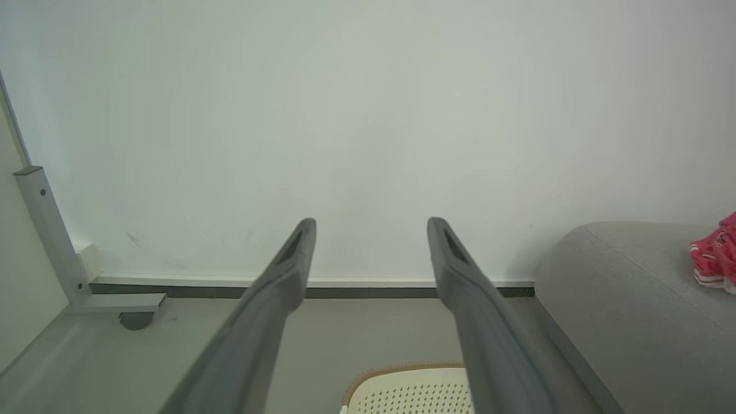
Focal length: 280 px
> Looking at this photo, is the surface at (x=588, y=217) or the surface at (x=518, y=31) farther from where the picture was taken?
surface at (x=588, y=217)
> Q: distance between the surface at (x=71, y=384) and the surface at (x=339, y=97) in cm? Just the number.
74.4
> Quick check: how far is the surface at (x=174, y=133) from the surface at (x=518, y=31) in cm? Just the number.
70.2
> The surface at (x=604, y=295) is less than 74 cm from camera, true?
yes
